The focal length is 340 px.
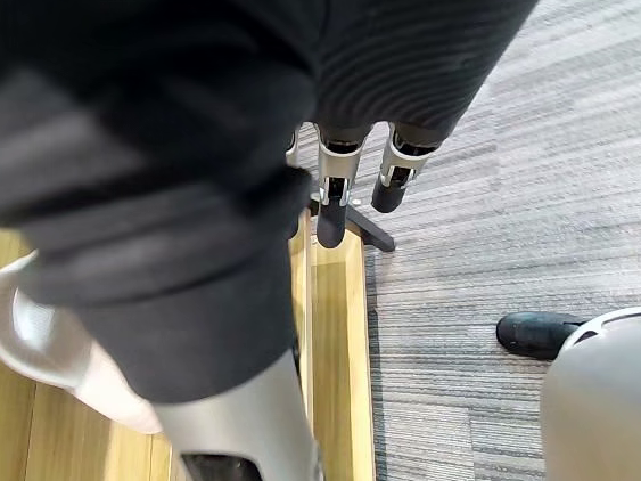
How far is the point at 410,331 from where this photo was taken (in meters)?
0.568

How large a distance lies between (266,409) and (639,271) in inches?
22.33

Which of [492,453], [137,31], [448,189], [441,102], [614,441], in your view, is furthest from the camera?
[448,189]

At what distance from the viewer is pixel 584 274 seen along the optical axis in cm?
47.1

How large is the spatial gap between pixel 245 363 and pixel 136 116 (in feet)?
0.130

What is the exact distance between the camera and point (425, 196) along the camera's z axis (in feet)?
1.978

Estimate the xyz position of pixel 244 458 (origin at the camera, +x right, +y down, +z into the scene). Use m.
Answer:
(-0.014, 0.039, 0.059)

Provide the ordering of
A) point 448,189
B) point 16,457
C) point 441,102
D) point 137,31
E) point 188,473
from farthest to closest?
point 448,189 → point 16,457 → point 441,102 → point 188,473 → point 137,31

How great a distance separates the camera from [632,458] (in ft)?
0.362

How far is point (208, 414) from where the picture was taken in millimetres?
56

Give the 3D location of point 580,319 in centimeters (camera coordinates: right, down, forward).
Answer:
(34.2, 10.5, 45.6)

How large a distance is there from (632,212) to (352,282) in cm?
38.3

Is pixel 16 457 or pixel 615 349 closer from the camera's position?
pixel 615 349

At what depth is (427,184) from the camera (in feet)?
1.987

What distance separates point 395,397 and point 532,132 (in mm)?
469

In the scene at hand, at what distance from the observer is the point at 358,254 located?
0.551 meters

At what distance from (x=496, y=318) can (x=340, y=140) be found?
19.26 inches

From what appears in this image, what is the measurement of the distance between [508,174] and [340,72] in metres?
0.561

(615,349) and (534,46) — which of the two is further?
(534,46)

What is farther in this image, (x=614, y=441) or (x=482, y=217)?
(x=482, y=217)

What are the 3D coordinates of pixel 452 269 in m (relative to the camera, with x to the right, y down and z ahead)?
(0.212, 0.048, 0.555)

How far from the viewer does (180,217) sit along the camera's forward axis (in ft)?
0.150

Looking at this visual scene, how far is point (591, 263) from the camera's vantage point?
1.541ft
